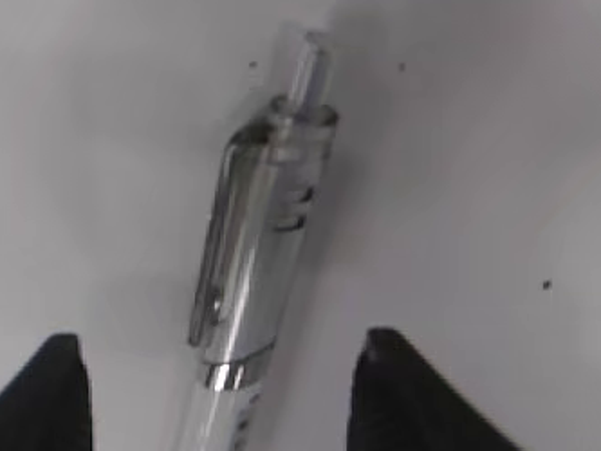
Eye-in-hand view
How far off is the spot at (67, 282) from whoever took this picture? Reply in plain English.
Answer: Along the camera's viewing axis, the spot at (67, 282) is 6.0 inches out.
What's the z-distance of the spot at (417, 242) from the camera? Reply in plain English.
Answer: The camera is separated from the spot at (417, 242) by 5.9 inches.
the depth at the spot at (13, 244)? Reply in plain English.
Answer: The distance between the lens and the spot at (13, 244) is 5.9 inches.
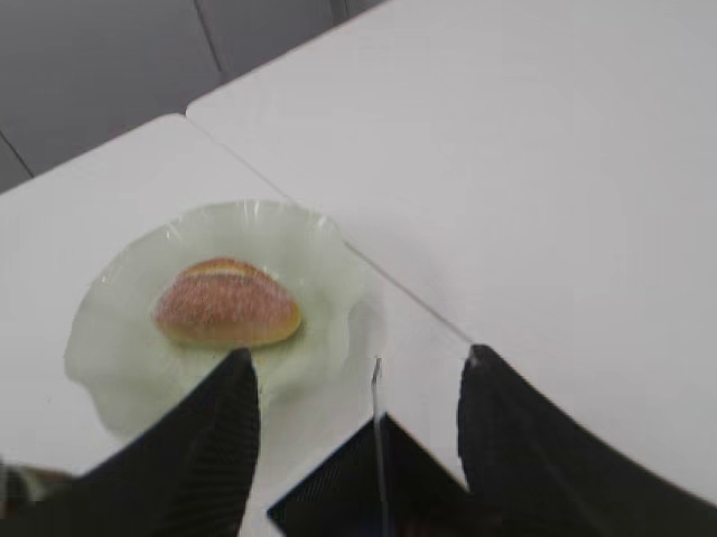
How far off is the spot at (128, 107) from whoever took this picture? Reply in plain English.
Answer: Along the camera's viewing axis, the spot at (128, 107) is 43.3 inches out.
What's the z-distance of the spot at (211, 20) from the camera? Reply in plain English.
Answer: The camera is separated from the spot at (211, 20) by 43.5 inches.
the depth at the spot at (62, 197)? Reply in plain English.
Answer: The distance between the lens and the spot at (62, 197) is 24.6 inches.
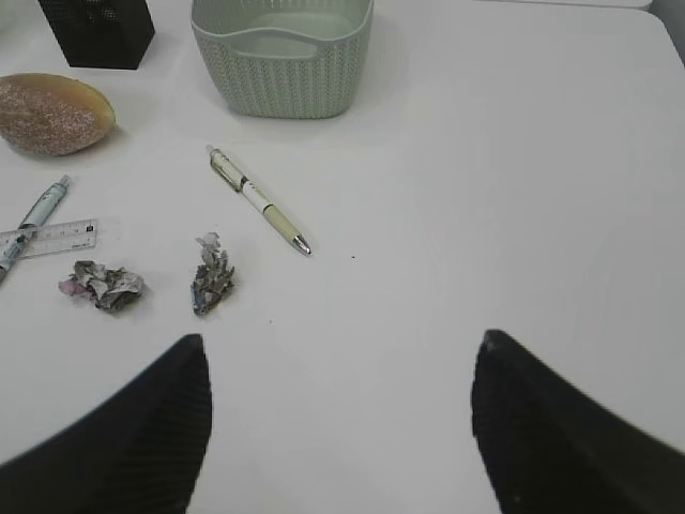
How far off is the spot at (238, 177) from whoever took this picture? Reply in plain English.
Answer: Along the camera's viewing axis, the spot at (238, 177) is 17.0 inches out.
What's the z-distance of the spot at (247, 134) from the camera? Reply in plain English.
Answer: The camera is separated from the spot at (247, 134) by 18.8 inches.
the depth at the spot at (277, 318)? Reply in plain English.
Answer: The distance between the lens and the spot at (277, 318) is 14.4 inches.
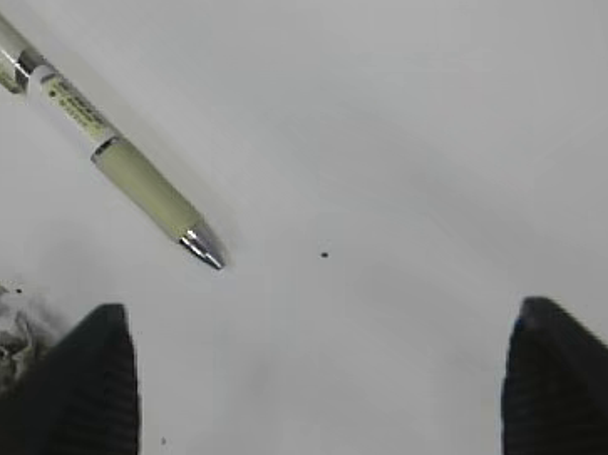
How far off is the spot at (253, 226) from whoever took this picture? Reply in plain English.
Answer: Along the camera's viewing axis, the spot at (253, 226) is 10.7 inches out.
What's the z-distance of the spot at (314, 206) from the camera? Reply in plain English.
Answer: The camera is separated from the spot at (314, 206) by 10.7 inches.
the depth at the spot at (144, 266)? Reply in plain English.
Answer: The distance between the lens and the spot at (144, 266) is 10.8 inches.
